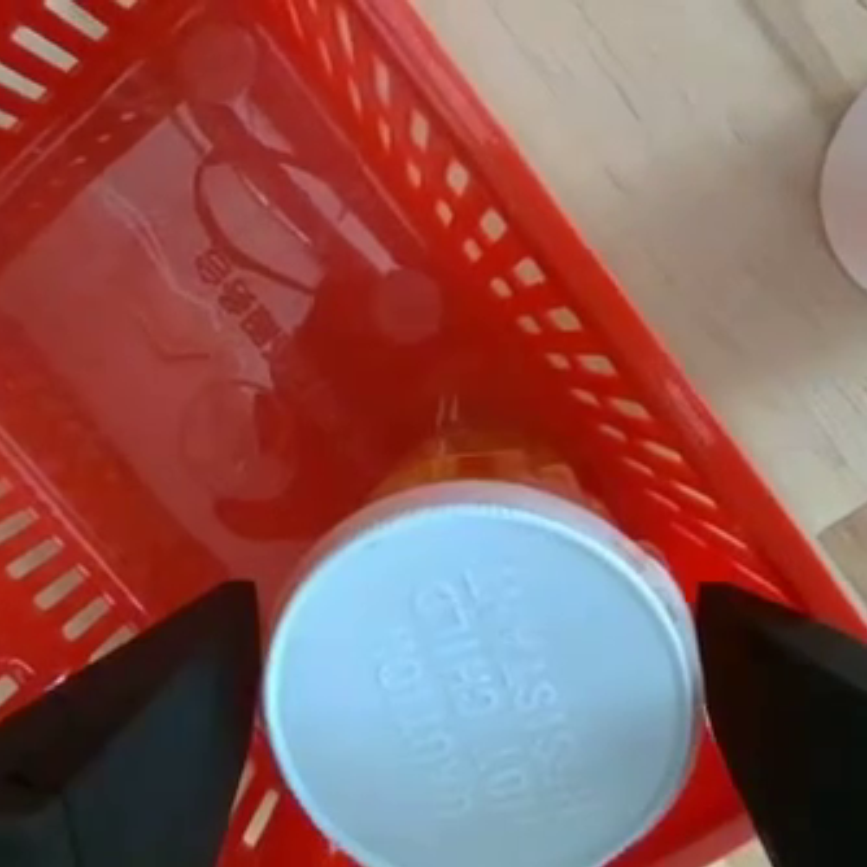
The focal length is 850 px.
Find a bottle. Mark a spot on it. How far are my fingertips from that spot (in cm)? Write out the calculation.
Where the fingertips would meet: at (491, 612), depth ≈ 10.9 cm
Bottle: at (478, 681), depth ≈ 8.9 cm
Forward = object depth - fingertip depth = 8.9 - 10.9 = -2.0 cm
Right of the fingertips ≈ -0.3 cm
Down from the fingertips ≈ 0.4 cm
Distance = √(forward² + right² + down²) = √((-2.0)² + (-0.3)² + 0.4²) = 2.1 cm
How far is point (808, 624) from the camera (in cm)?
9.1
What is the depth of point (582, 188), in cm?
14.2
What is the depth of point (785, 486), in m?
0.150
